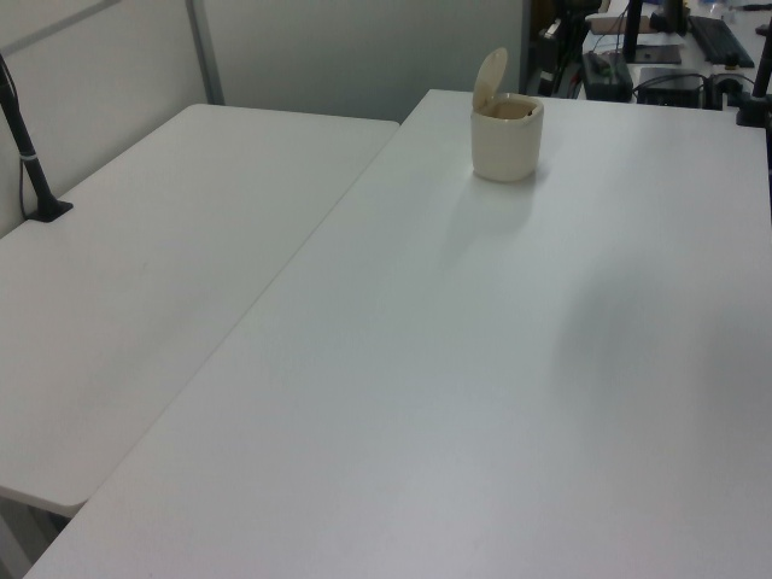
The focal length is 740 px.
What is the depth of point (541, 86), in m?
1.057
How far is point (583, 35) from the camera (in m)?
1.059
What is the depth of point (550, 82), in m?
1.048
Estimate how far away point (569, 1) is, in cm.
96.9
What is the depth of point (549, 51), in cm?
99.3
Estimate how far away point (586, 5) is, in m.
0.969
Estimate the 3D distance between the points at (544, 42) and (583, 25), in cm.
7.5
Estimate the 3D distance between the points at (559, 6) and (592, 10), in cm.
4.5
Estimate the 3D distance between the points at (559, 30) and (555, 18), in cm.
1.7
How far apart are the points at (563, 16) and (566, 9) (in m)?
0.009
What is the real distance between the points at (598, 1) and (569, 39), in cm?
5.8
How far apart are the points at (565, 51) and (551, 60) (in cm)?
3.0
